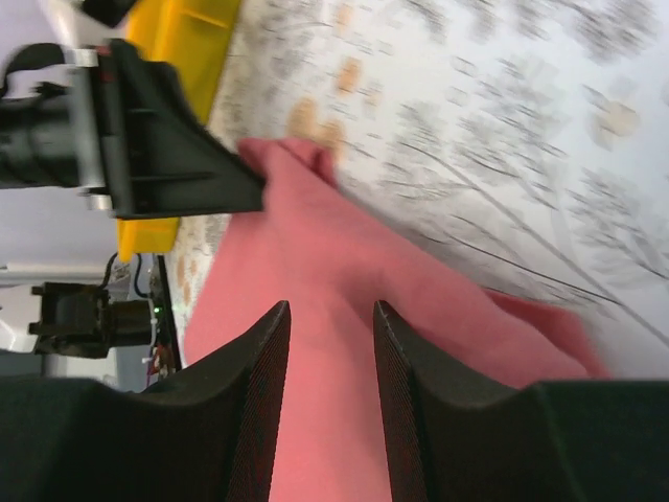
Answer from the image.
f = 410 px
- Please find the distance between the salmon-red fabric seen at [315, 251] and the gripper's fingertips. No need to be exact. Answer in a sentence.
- Distance from the claw tips to the salmon-red fabric is estimated at 5 centimeters.
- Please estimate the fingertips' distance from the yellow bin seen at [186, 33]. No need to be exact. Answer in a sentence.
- From the fingertips, the distance to the yellow bin seen at [186, 33] comes to 33 centimeters.
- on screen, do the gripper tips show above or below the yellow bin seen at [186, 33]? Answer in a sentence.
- The gripper tips appear below the yellow bin seen at [186, 33] in the camera image.
